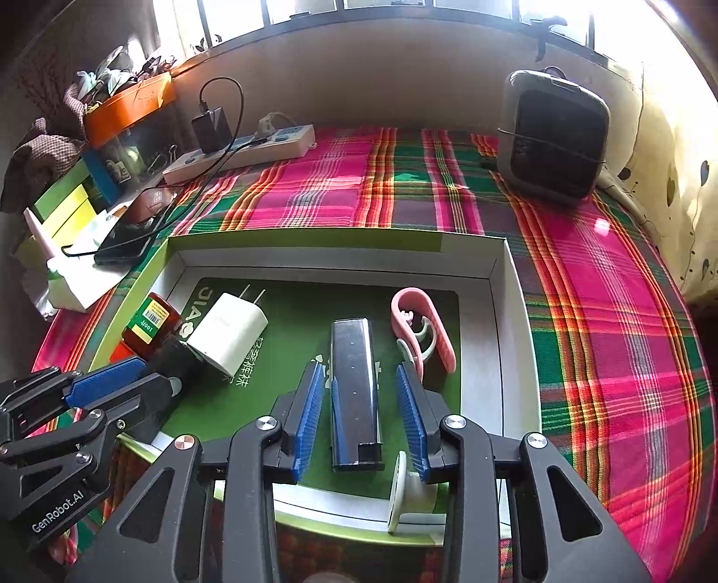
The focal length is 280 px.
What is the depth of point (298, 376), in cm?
13.8
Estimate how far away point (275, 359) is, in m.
0.145
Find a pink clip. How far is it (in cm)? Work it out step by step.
Position in the image: (409, 300)
Endpoints: (397, 344), (442, 324)
Size in pixels = sqrt((442 - 397)^2 + (344 - 324)^2) = 49 px
Actual size: about 2.4 cm
Distance from the camera = focal length * actual size / size in pixels = 280 * 2.4 / 49 = 13.7 cm
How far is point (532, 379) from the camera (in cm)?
9.2
